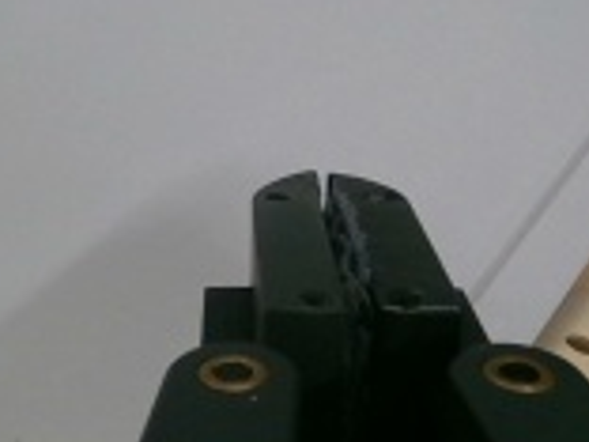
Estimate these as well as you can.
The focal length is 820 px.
- How far off is the surface at (x=405, y=134) from the surface at (x=175, y=209) in metres? Roughly is fine.
- 0.05 metres
- Is it the case that the surface at (x=405, y=134) lies farther from the camera than the surface at (x=66, y=391)?
- yes
- Please give distance of the surface at (x=198, y=425) from the surface at (x=477, y=368). (in metres) Roughly is fine.
- 0.03 metres
- What's the z-distance of the surface at (x=175, y=209) from the camera in metres? Roughly is fine.
- 0.16 metres
- Estimate the camera's range to the surface at (x=198, y=425). (in metres) Roughly is fine.
- 0.07 metres
- Which is nearer to us in this shot, the surface at (x=66, y=213) or the surface at (x=477, y=368)?
- the surface at (x=477, y=368)
